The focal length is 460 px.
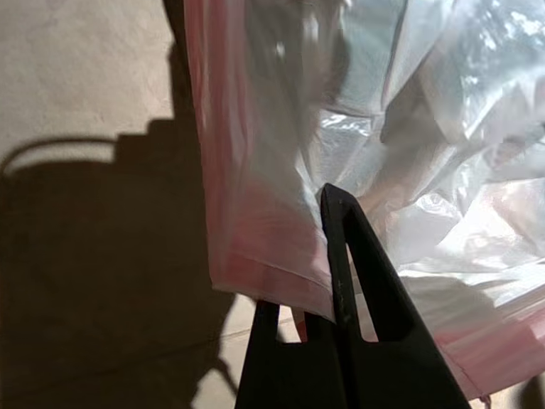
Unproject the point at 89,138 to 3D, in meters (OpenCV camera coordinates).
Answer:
(-0.136, -0.049, 0.344)

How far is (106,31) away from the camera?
334mm

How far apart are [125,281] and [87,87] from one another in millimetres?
149

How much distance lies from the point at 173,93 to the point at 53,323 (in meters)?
0.206

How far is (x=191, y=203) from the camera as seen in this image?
35.3cm

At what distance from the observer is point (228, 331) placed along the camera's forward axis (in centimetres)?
37.0

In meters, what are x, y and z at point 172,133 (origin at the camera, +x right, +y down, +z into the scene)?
(-0.074, -0.052, 0.345)

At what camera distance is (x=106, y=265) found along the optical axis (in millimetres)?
359

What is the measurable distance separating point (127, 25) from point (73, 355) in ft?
0.850

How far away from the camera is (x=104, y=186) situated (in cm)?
34.9

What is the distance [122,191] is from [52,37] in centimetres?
12.0

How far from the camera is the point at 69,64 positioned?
1.105 ft

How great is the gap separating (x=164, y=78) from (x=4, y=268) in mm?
194

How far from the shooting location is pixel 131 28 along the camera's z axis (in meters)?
0.334

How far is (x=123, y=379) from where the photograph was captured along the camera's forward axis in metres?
0.373

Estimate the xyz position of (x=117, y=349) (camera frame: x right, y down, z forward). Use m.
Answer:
(-0.126, 0.118, 0.369)

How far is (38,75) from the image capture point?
1.107ft

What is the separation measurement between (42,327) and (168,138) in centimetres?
18.4
